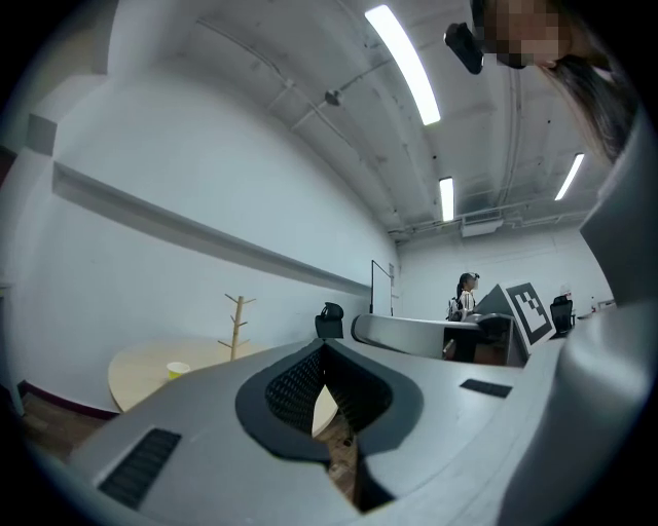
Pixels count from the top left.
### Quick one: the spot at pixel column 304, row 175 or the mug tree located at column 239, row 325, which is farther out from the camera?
spot at pixel column 304, row 175

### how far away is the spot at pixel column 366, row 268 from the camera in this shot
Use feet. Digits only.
8.3

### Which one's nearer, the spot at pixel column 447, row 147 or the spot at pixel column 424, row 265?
spot at pixel column 447, row 147

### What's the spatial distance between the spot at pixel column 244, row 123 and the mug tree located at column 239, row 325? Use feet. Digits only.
5.7

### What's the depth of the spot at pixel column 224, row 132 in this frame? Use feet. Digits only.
3.2

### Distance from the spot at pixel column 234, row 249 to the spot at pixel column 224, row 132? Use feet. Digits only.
3.4

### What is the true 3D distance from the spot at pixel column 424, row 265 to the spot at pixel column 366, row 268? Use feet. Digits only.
7.6

